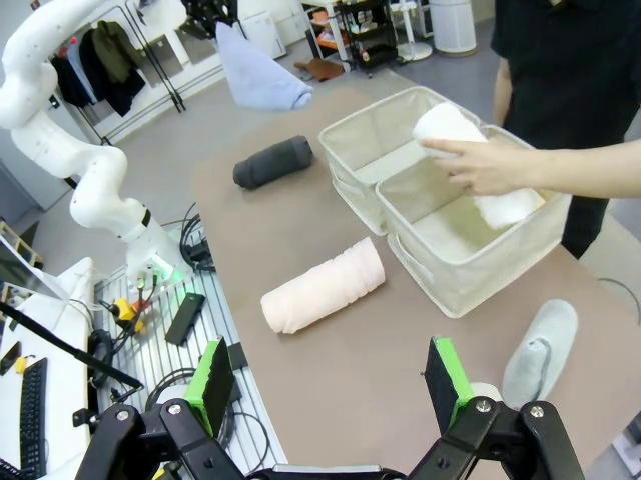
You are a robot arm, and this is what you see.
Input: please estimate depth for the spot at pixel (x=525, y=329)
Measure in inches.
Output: The spot at pixel (x=525, y=329) sits about 20.0 in away.
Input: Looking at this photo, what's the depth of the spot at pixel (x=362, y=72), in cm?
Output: The depth is 301.8 cm.
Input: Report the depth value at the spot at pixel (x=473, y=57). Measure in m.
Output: The spot at pixel (x=473, y=57) sits about 2.797 m away.
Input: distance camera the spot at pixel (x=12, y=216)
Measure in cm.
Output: It's about 364.0 cm away.
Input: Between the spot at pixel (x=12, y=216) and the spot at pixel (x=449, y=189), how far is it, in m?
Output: Estimated: 5.331 m.
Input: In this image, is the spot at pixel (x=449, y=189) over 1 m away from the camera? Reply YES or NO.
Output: NO
